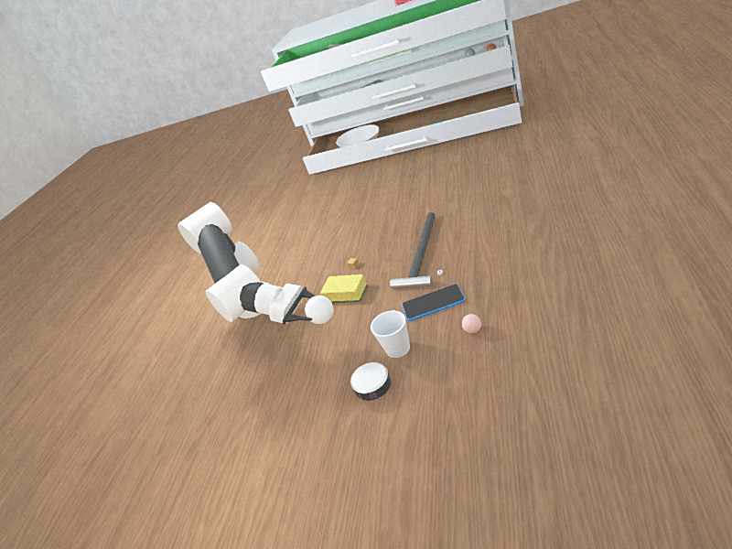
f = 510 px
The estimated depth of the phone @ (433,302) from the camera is 1.28 m.
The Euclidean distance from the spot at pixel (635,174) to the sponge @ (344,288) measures 0.88 m.
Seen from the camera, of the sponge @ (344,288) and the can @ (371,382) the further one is the sponge.
